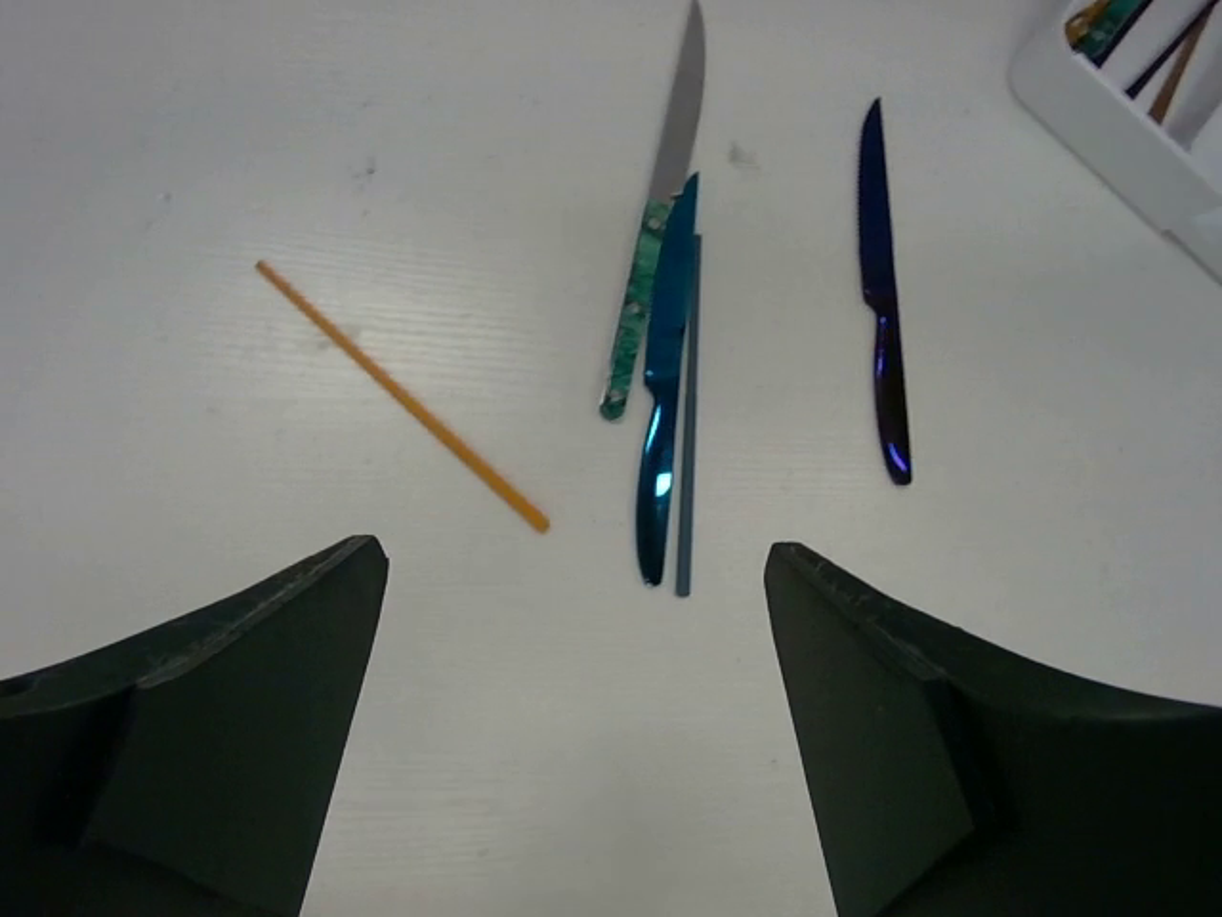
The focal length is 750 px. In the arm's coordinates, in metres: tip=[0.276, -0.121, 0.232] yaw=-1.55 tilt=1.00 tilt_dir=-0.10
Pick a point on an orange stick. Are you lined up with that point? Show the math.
Orange stick: at (468, 457)
Spot straight below the gripper: (513, 554)
Offset right in the picture ~ -0.022 m
Offset up in the picture ~ 0.046 m
Picture right, in the arm's axes = (cos(yaw), sin(yaw)) = (cos(-1.55), sin(-1.55)) = (0.021, -1.000)
Picture up, in the arm's axes = (-sin(yaw), cos(yaw)) = (1.000, 0.021)
Move = offset right * picture right + offset up * picture up = -0.022 * (0.021, -1.000) + 0.046 * (1.000, 0.021) = (0.046, 0.023) m
New position = tip + move = (0.276, -0.121) + (0.046, 0.023) = (0.322, -0.098) m
Distance to move = sqrt(0.046**2 + 0.023**2) = 0.051 m
Lined up (within 0.02 m)? 0.051 >= 0.02, so no
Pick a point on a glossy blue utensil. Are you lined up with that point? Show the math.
Glossy blue utensil: at (673, 285)
Spot straight below the gripper: (513, 554)
Offset right in the picture ~ 0.079 m
Offset up in the picture ~ 0.136 m
Picture right, in the arm's axes = (cos(yaw), sin(yaw)) = (cos(-1.55), sin(-1.55)) = (0.021, -1.000)
Picture up, in the arm's axes = (-sin(yaw), cos(yaw)) = (1.000, 0.021)
Move = offset right * picture right + offset up * picture up = 0.079 * (0.021, -1.000) + 0.136 * (1.000, 0.021) = (0.138, -0.076) m
New position = tip + move = (0.276, -0.121) + (0.138, -0.076) = (0.414, -0.197) m
Distance to move = sqrt(0.138**2 + (-0.076)**2) = 0.158 m
Lined up (within 0.02 m)? 0.158 >= 0.02, so no
